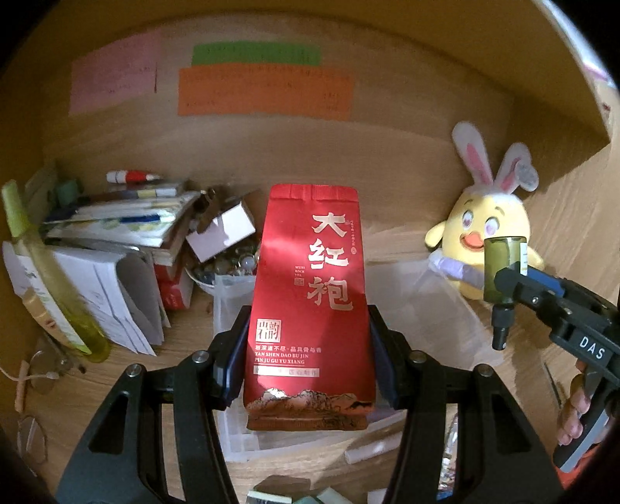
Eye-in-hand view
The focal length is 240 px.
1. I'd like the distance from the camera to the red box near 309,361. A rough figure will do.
Its depth is about 87mm.
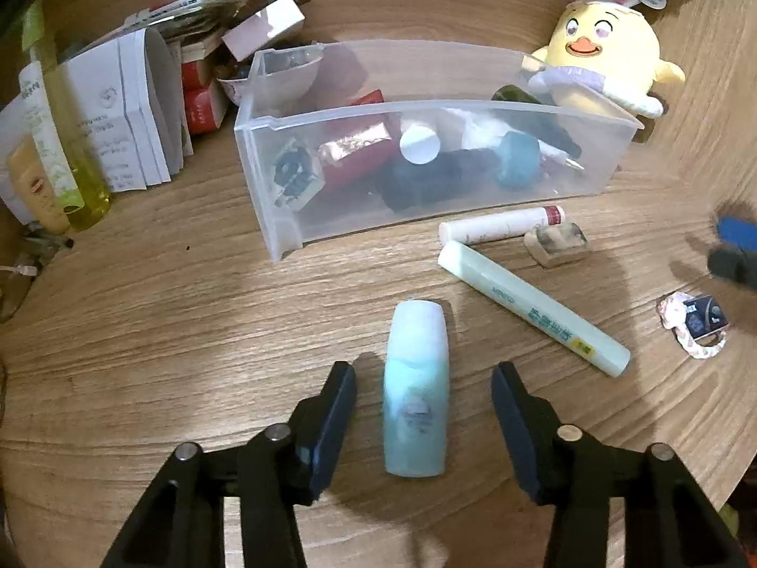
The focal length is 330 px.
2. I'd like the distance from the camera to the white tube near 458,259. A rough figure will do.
Its depth is about 159mm.
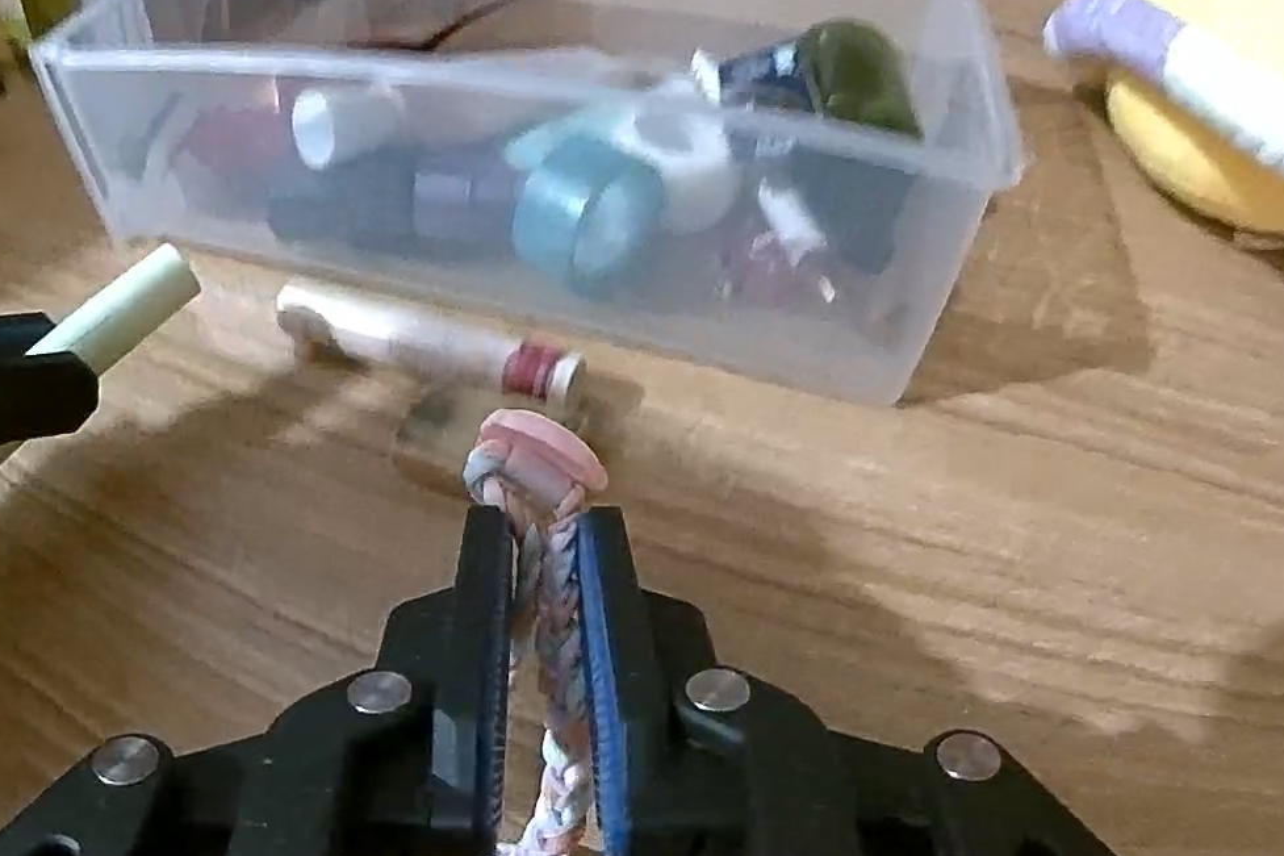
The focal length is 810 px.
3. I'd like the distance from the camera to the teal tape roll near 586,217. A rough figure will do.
Its depth is about 181mm.
